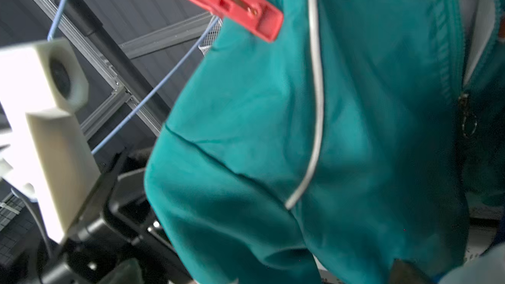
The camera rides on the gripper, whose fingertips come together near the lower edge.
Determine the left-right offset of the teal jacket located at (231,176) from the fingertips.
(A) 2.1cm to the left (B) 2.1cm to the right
(A) 2.1cm to the left
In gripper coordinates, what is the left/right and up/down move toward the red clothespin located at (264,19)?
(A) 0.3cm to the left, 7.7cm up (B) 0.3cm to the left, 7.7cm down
(A) 0.3cm to the left, 7.7cm up
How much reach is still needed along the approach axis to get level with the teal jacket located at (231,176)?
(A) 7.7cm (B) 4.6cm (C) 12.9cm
(B) 4.6cm
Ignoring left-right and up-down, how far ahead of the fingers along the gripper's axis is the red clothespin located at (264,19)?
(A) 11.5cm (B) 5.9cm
(B) 5.9cm
